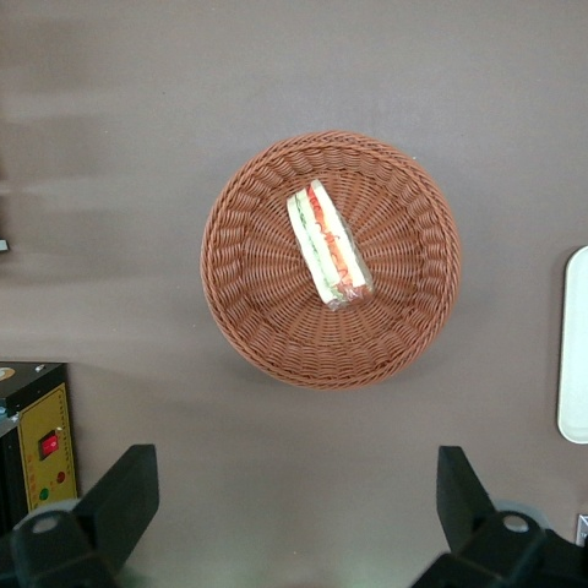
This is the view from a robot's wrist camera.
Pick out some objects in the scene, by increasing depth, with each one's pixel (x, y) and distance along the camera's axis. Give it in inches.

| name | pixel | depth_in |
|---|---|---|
| packaged bread | [341, 277] | 18.4 |
| brown wicker basket | [261, 295] | 23.1 |

